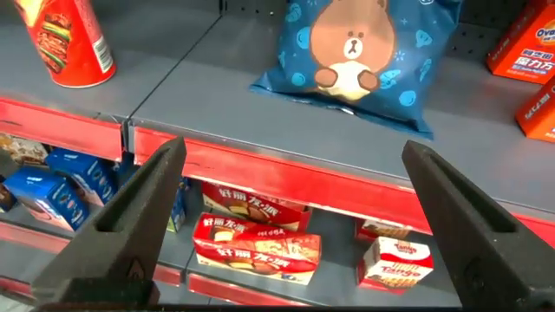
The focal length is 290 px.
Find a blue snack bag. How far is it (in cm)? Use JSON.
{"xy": [361, 50], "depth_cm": 24.1}
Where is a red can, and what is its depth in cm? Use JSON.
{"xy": [61, 20], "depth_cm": 24.4}
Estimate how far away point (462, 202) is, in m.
0.085
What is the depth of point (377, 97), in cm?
26.0
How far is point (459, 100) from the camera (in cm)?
34.2
